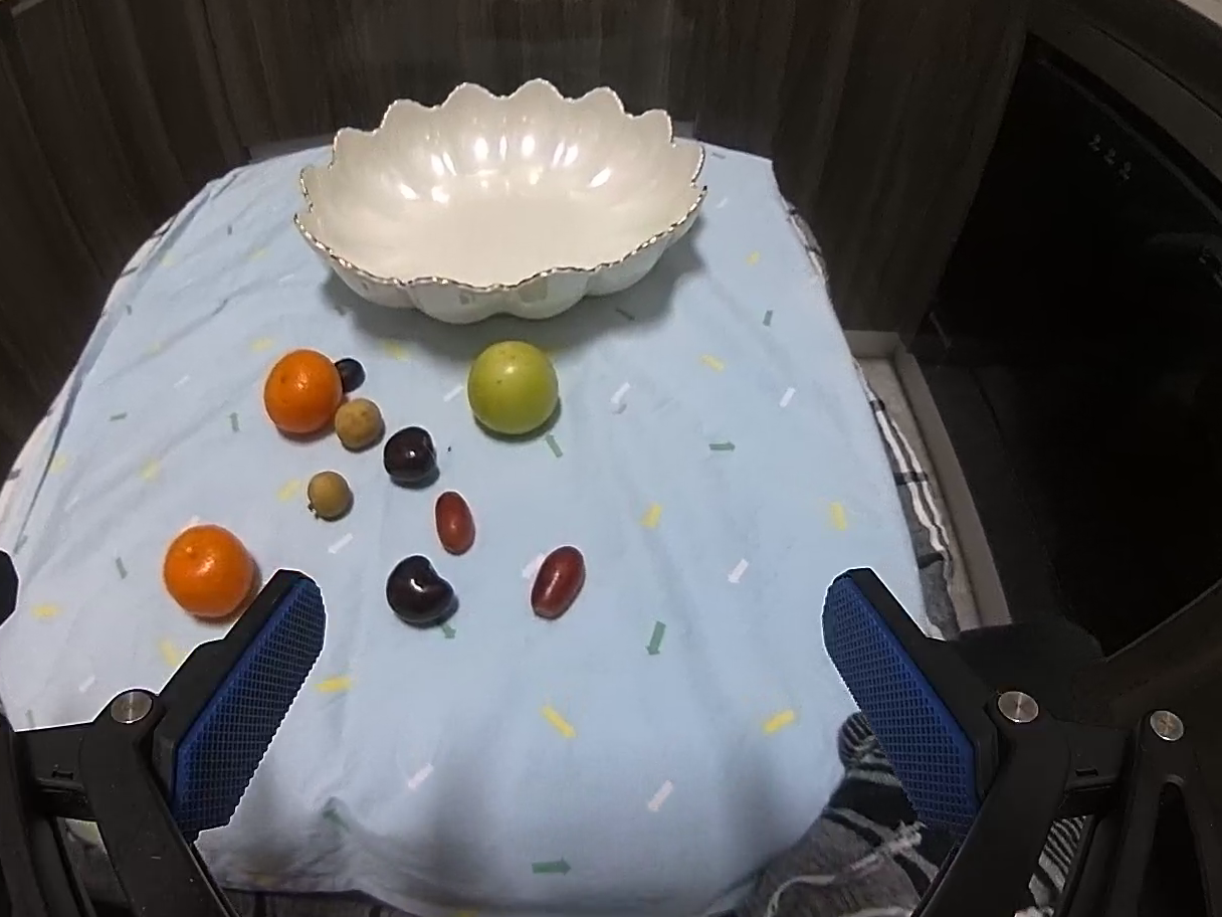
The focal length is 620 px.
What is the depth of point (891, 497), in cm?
29.2
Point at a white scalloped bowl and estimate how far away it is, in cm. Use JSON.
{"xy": [498, 215], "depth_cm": 46.7}
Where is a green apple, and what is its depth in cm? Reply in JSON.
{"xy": [512, 387], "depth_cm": 31.0}
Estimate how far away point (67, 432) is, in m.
0.324
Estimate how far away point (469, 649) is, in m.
0.253
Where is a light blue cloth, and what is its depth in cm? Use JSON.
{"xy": [664, 708], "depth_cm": 23.3}
